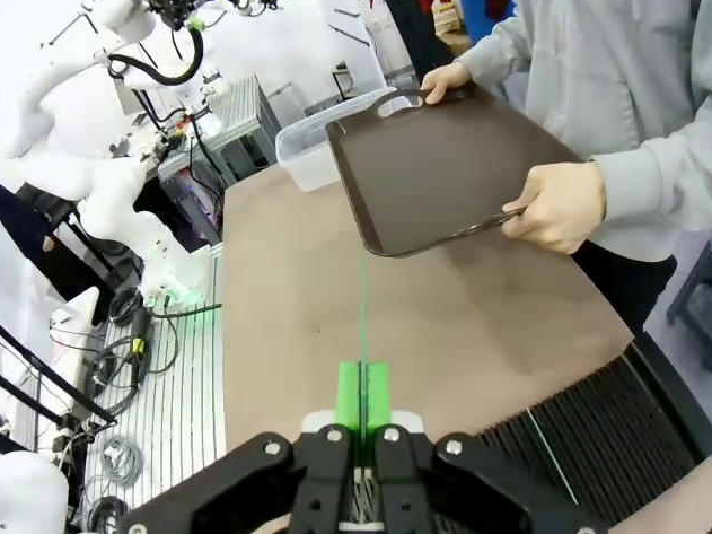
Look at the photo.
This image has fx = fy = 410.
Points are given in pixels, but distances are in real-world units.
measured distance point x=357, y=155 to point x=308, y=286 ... 24.8 centimetres
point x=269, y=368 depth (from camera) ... 62.6 centimetres
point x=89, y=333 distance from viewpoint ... 107.8 centimetres
